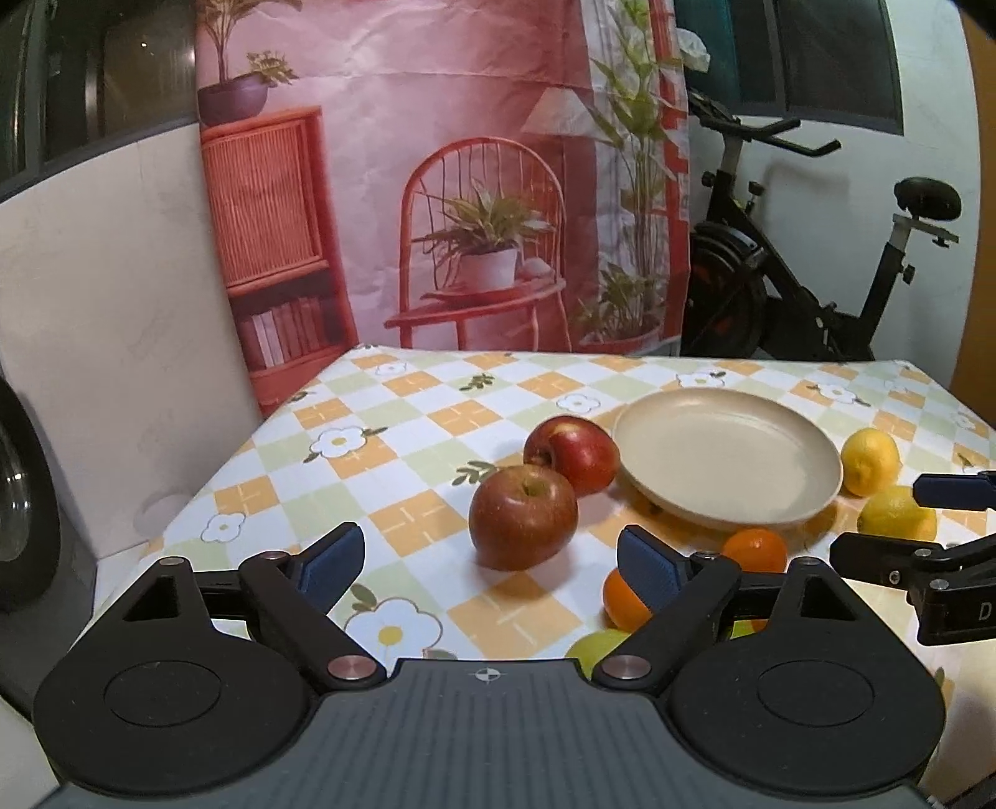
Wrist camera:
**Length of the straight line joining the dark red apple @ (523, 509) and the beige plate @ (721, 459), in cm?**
The estimated distance from the beige plate @ (721, 459) to the dark red apple @ (523, 509) is 20.3 centimetres.

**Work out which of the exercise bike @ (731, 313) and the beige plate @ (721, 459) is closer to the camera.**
Of the exercise bike @ (731, 313) and the beige plate @ (721, 459), the camera is closer to the beige plate.

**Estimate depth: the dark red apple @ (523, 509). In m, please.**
The dark red apple @ (523, 509) is at a depth of 0.256 metres.

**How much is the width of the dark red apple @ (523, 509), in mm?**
The real-world width of the dark red apple @ (523, 509) is close to 64 millimetres.

